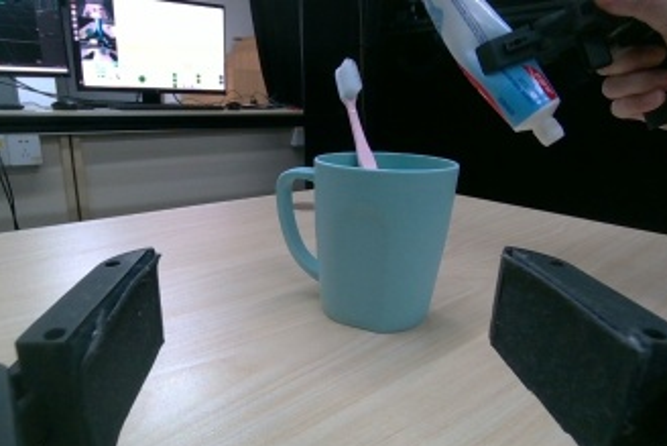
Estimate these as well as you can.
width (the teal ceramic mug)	11 centimetres
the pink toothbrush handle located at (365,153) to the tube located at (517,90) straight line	15 centimetres
